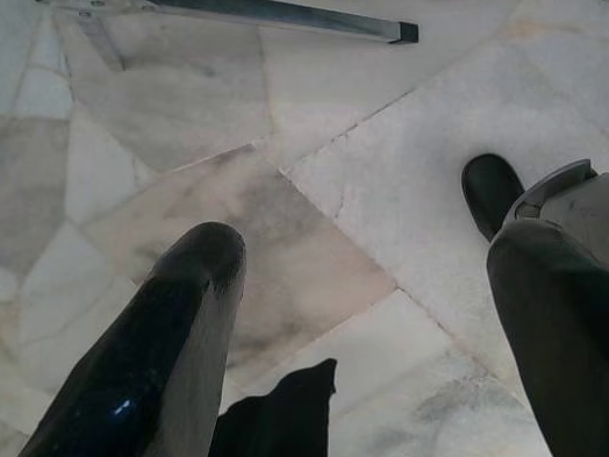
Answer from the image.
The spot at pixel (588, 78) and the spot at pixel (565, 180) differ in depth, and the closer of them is the spot at pixel (565, 180).
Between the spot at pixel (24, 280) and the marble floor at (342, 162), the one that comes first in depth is the marble floor at (342, 162).
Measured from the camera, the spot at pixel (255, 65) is 62.9 cm away.
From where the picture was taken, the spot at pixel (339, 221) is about 64.4 cm away.
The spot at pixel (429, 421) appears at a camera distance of 67.2 cm.
